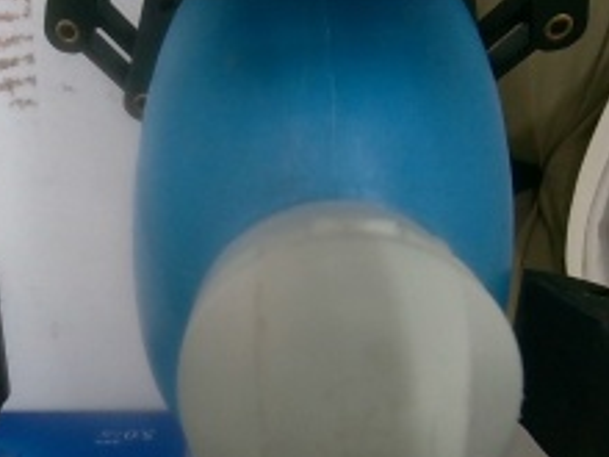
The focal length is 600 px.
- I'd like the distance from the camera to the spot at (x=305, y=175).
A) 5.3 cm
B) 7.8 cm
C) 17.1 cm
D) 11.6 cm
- B
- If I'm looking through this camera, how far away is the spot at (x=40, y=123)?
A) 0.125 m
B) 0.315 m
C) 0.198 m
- B
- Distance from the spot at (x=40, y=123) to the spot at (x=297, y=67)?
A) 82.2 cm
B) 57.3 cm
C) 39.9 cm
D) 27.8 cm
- D
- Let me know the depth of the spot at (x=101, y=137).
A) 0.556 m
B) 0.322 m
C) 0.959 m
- B
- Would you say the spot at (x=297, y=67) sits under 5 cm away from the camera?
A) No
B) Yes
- A
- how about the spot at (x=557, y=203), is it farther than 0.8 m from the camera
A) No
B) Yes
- A
